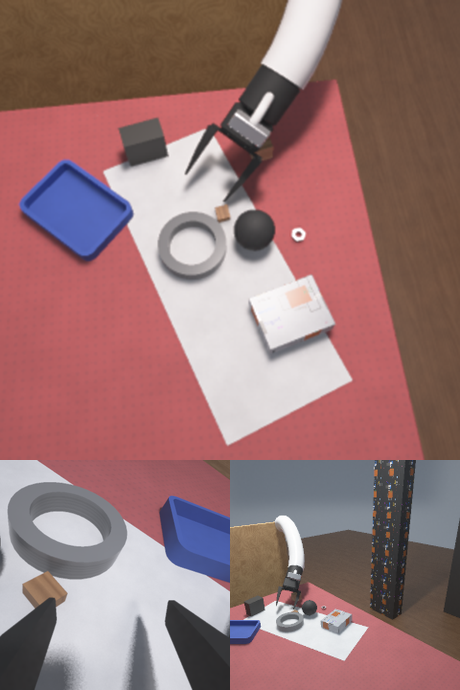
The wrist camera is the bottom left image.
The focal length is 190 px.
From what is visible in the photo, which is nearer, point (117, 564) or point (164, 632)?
point (164, 632)

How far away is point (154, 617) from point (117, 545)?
73 millimetres

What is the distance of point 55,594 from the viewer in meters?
0.14

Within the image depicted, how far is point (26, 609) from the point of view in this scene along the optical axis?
13.4cm

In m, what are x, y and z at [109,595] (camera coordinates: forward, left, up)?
(0.168, 0.005, -0.018)

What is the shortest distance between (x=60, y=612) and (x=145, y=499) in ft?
0.76

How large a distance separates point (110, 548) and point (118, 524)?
0.04 metres

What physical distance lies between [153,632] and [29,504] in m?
0.15

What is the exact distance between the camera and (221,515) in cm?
30.1

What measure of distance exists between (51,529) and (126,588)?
9.6cm

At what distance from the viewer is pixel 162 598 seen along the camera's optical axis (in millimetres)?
189

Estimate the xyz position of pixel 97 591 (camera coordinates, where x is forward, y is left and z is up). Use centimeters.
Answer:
(16.6, 1.5, -1.4)

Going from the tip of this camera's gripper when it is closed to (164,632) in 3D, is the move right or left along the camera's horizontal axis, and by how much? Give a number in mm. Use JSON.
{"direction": "right", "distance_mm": 45}

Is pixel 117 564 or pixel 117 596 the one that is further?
pixel 117 564

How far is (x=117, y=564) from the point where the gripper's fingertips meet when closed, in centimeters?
7.5

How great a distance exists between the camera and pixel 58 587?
13.9 centimetres

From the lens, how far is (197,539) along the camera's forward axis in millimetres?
275

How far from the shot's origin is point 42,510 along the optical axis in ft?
0.63

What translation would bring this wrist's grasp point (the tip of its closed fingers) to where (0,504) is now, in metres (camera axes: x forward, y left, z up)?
(0.057, 0.112, 0.095)

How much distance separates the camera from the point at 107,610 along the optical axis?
158 millimetres

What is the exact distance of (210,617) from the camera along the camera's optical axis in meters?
0.20

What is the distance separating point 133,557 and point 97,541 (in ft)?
0.14

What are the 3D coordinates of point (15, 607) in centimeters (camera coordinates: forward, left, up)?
(13.2, 7.1, -2.3)
